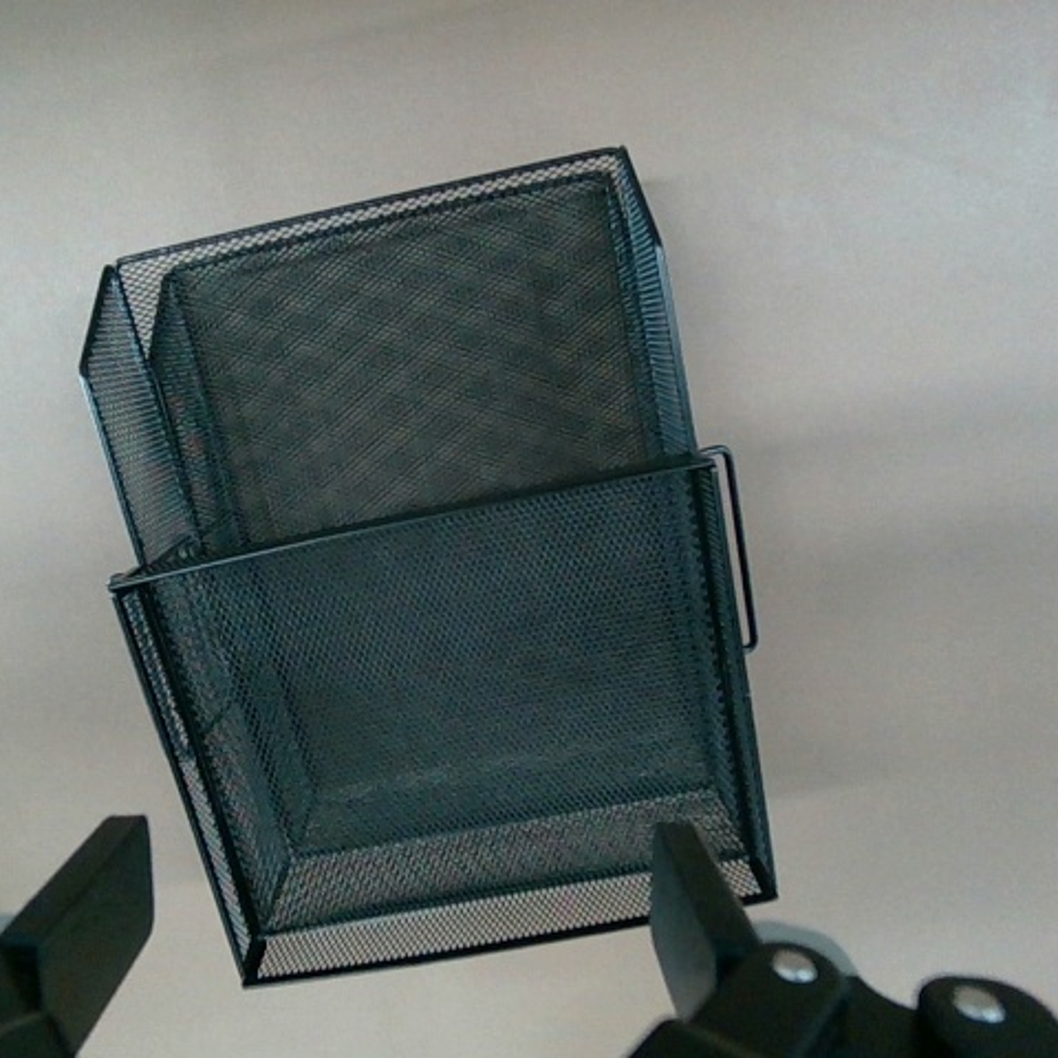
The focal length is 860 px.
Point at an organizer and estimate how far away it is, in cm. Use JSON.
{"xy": [439, 616], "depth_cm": 49.8}
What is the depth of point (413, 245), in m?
0.46
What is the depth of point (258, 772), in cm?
44.9
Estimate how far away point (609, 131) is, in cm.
44.3
